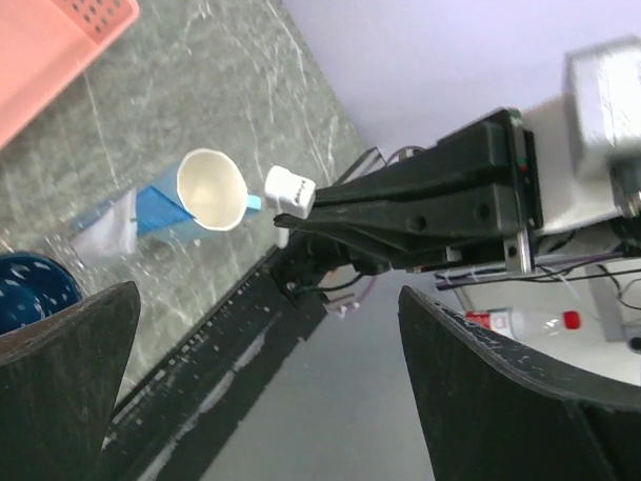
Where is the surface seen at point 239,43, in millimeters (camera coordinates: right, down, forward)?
(-122, -296, 674)

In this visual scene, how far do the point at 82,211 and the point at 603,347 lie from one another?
0.915 m

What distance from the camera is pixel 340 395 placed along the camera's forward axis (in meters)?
0.664

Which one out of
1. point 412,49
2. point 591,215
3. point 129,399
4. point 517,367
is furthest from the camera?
point 412,49

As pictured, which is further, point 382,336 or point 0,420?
point 382,336

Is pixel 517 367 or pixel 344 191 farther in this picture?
pixel 344 191

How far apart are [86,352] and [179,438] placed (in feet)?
1.365

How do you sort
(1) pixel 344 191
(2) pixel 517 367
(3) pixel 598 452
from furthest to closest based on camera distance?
(1) pixel 344 191 → (2) pixel 517 367 → (3) pixel 598 452

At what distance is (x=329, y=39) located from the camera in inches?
31.52

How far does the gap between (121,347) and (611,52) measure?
19.6cm

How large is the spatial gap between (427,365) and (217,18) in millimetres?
664

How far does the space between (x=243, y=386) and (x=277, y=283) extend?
144mm

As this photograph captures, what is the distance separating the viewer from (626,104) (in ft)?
0.545

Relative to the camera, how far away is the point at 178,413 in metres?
0.475

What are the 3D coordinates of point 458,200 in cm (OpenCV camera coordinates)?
(6.5, -1.9, 22.1)

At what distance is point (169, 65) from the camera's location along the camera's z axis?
0.570m

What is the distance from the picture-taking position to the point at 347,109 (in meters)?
0.860

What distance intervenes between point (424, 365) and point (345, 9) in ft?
2.502

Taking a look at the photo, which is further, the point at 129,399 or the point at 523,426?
the point at 129,399

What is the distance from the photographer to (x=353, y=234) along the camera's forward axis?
27.2 cm

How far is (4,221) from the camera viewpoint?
39.3 centimetres

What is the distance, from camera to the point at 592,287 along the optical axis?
832 millimetres

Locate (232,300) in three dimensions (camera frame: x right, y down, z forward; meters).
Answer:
(-0.111, 0.075, 0.562)
